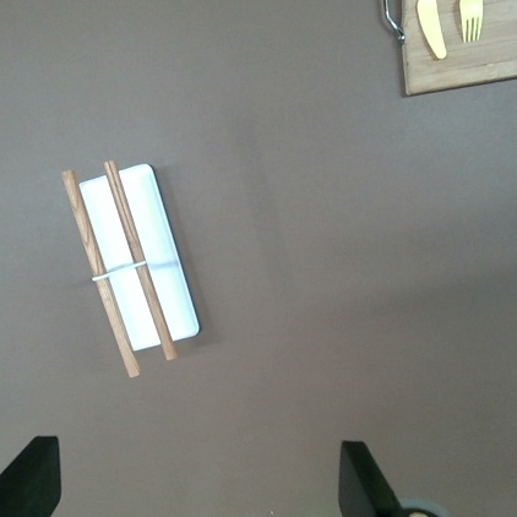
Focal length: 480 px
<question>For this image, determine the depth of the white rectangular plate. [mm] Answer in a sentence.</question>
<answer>The depth is 634 millimeters.</answer>
